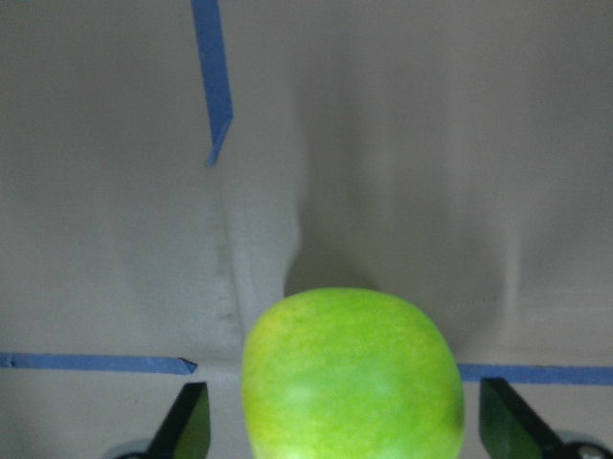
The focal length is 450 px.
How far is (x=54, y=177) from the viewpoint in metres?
0.192

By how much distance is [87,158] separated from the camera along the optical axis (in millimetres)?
186

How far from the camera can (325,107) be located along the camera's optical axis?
0.163 meters

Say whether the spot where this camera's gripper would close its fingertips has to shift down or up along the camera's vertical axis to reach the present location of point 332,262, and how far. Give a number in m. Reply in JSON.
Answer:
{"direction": "up", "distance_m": 0.045}

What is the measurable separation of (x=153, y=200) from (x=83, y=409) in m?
0.137

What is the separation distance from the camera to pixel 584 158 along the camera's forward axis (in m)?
0.155

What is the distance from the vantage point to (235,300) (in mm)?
201

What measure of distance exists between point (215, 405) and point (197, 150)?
0.428ft

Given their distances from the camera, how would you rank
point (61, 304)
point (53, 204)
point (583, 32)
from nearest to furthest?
point (583, 32)
point (53, 204)
point (61, 304)

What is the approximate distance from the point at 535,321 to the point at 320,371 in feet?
0.314

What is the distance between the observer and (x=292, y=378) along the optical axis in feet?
0.491

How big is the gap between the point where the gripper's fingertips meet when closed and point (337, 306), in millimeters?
30

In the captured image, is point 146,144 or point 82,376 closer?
point 146,144

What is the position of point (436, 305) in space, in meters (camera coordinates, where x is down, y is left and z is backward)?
(0.031, -0.053, -0.185)

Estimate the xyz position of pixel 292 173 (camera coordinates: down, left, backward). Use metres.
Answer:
(-0.023, 0.006, -0.174)

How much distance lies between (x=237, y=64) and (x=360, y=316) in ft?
0.333

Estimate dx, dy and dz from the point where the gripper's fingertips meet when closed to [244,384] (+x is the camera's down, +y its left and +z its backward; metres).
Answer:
(0.000, 0.036, -0.007)

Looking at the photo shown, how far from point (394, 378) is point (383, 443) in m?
0.020

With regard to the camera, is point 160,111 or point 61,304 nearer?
point 160,111

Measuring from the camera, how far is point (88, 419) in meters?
0.245

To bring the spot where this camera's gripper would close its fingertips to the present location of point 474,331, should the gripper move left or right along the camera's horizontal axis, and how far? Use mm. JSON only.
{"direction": "right", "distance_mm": 58}

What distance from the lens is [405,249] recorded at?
178 millimetres

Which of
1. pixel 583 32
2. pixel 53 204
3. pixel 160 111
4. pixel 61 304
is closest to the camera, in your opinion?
pixel 583 32

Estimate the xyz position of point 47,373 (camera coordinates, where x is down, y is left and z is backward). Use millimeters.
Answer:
(76, 140, -237)

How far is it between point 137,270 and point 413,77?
0.143 metres

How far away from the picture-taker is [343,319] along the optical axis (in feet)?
0.513

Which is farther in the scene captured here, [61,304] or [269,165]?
[61,304]
